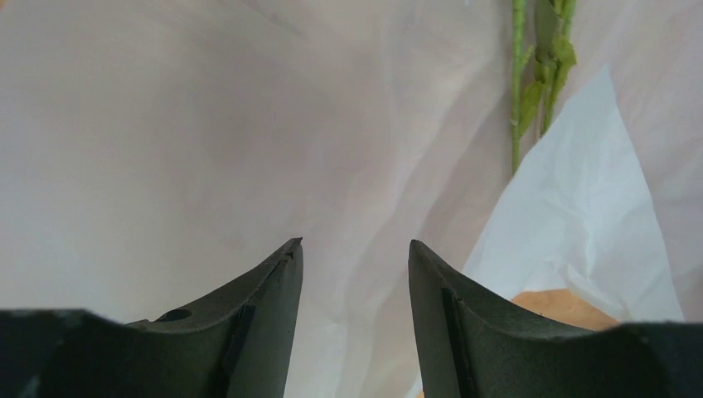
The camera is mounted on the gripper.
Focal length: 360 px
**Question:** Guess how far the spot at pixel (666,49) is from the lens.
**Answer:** I'd say 11.4 inches.

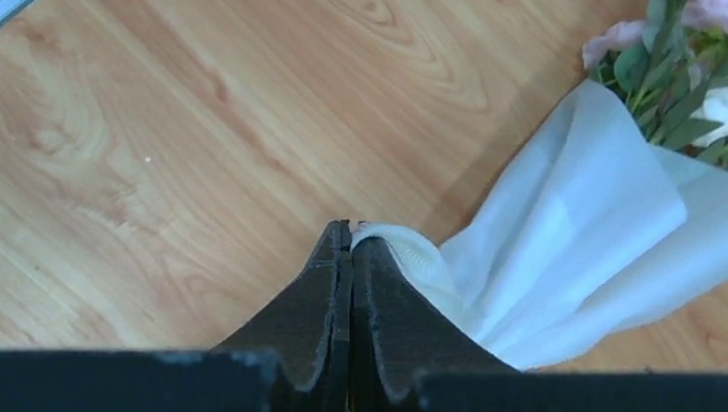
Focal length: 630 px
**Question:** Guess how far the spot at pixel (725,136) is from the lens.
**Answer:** I'd say 14.8 inches.

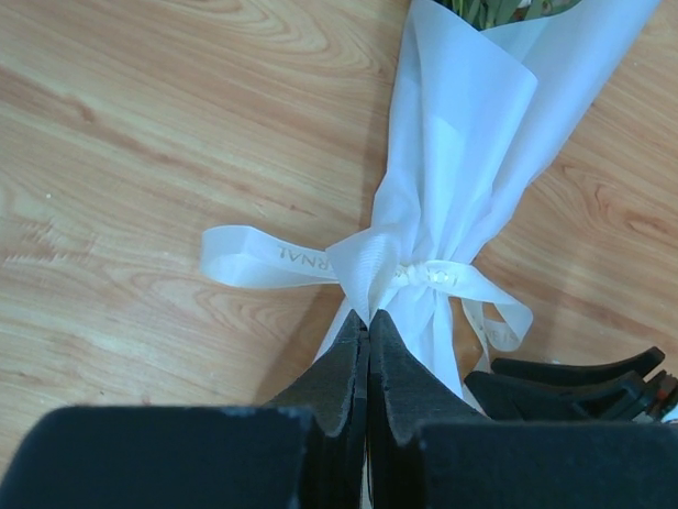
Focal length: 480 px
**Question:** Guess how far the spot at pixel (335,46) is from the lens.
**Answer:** I'd say 14.3 inches.

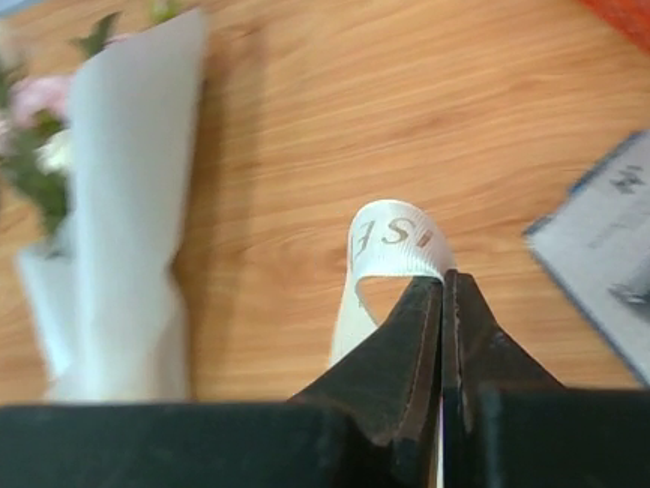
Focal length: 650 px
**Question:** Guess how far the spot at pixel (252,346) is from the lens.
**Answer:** I'd say 17.5 inches.

